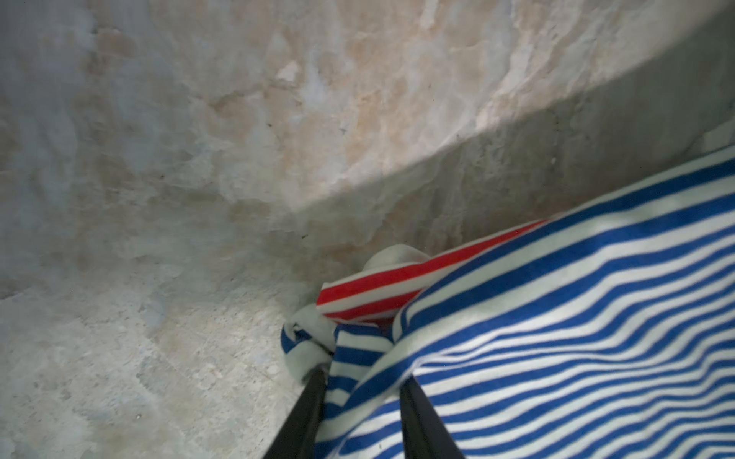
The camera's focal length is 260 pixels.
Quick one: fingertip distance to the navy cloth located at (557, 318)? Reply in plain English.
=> Distance is 72 millimetres.
